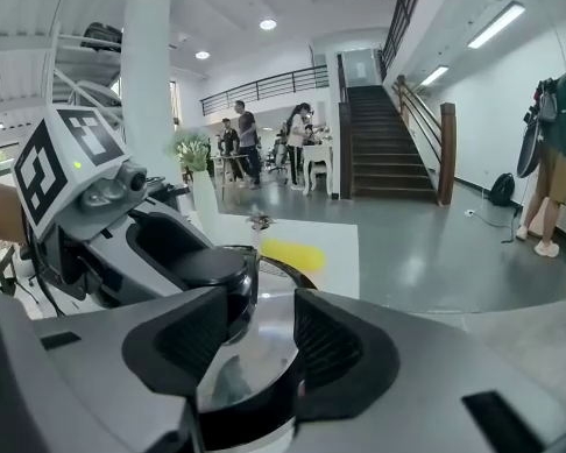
Depth order question: does the surface at (182, 135) come after the surface at (138, 297) going away from the camera? Return a boolean.
True
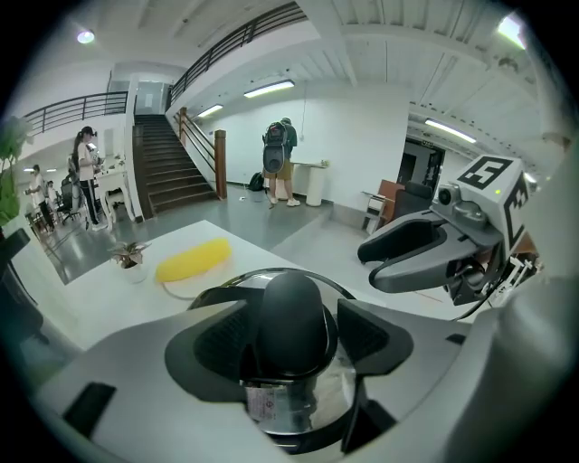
Depth order question: does the surface at (261, 165) come after the surface at (346, 128) going away from the camera? Return a boolean.
True
